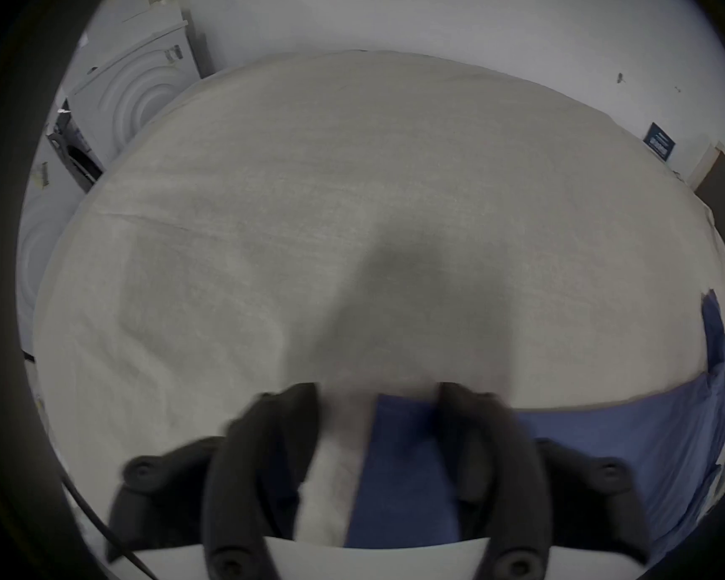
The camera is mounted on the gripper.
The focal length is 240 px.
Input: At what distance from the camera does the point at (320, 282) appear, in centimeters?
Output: 13.6 centimeters
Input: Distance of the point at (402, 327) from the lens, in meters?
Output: 0.122 meters
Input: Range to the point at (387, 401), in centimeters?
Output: 10.8 centimeters
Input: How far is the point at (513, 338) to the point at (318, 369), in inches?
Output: 4.2 inches
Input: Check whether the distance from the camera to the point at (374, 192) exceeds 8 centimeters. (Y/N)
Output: Y
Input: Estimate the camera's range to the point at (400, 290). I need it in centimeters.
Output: 13.1 centimeters
